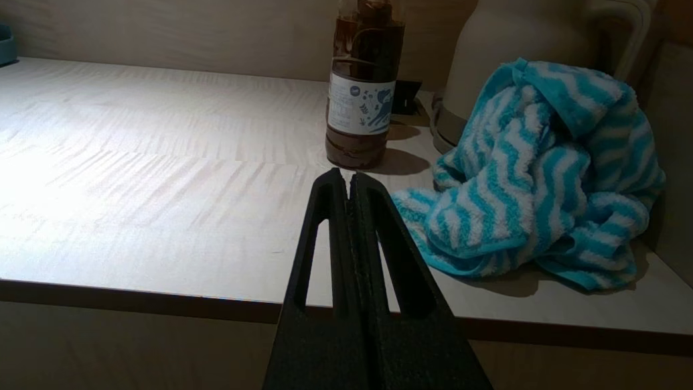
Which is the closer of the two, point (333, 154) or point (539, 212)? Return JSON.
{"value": "point (539, 212)"}
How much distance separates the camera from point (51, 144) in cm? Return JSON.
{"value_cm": 43.5}
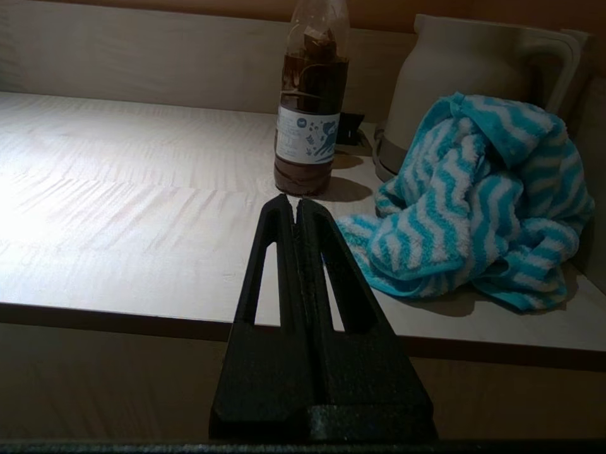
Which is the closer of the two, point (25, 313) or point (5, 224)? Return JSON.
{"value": "point (25, 313)"}
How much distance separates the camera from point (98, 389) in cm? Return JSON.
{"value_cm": 30.2}
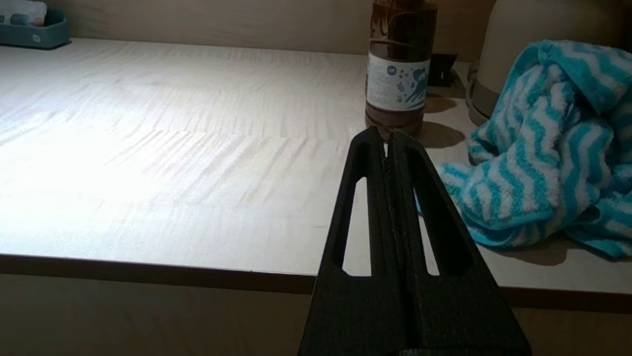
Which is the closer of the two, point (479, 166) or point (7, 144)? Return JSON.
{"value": "point (479, 166)"}
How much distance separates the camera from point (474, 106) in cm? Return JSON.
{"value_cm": 51.8}
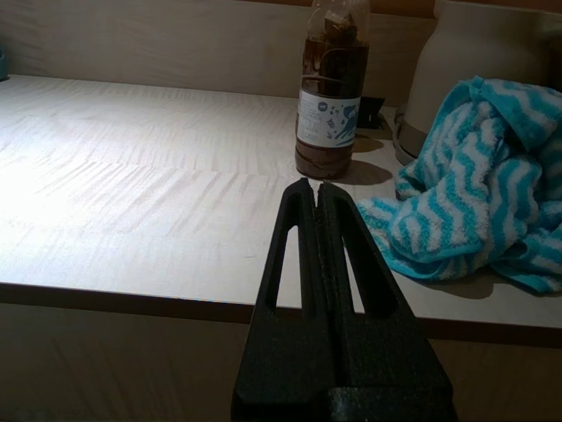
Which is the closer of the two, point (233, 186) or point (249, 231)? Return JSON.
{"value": "point (249, 231)"}
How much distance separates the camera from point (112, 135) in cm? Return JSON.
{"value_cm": 52.6}
